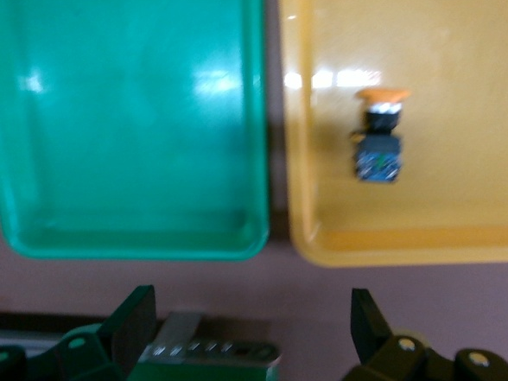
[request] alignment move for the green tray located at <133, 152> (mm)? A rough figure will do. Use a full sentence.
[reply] In the plane at right angles to the fingers, the tool must move to align with the green tray located at <133, 152> by 127 mm to the left and 63 mm up.
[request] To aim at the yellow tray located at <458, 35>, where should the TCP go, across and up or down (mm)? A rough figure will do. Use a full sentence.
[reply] To face the yellow tray located at <458, 35> head-on, the hand should translate 166 mm to the right and 164 mm up.
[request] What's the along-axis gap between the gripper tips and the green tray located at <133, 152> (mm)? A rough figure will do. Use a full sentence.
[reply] Moving straight along its axis, the tool tip reaches the level of the green tray located at <133, 152> after 165 mm.
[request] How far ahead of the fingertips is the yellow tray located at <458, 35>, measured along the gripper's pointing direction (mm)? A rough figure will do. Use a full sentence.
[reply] The fingertips would draw even with the yellow tray located at <458, 35> after a forward move of 138 mm.
